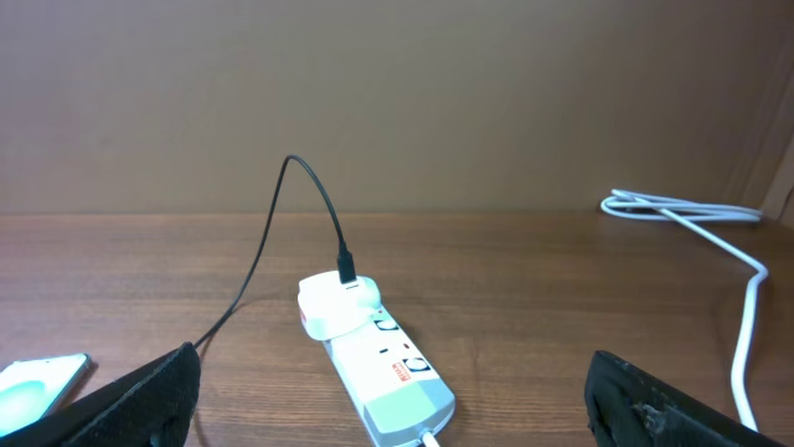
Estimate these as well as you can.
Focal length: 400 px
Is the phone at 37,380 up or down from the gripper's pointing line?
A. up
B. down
B
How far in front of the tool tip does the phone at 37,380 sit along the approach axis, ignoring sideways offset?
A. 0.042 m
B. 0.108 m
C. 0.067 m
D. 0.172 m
D
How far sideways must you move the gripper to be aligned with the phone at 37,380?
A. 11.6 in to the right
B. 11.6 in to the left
B
